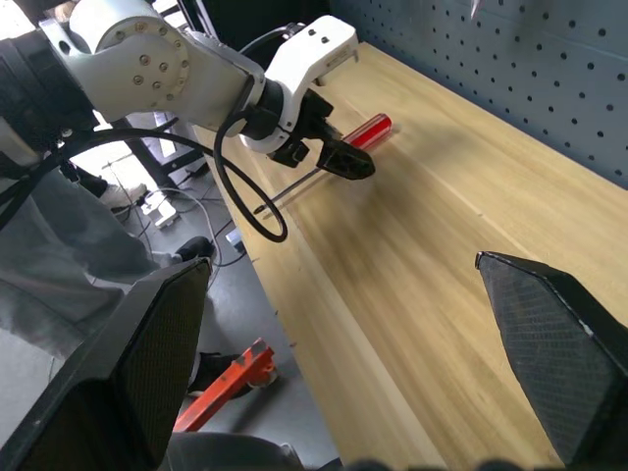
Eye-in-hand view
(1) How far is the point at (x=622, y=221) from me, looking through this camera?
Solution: 11.1 inches
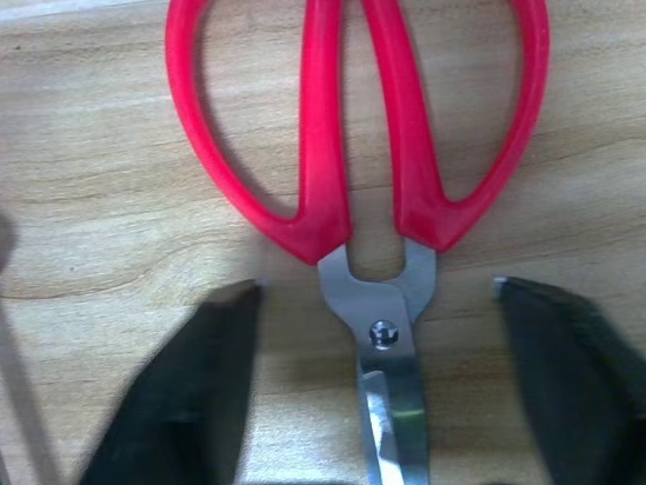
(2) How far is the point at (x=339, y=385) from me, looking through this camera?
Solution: 4.3 inches
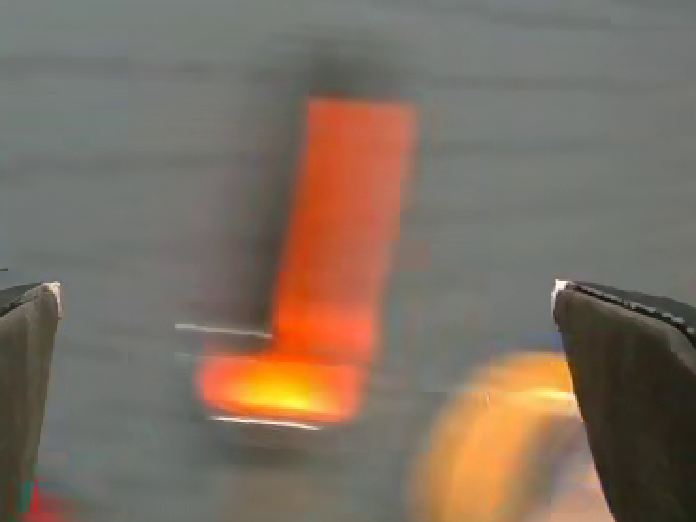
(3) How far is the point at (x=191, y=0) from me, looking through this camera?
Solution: 7.7 inches
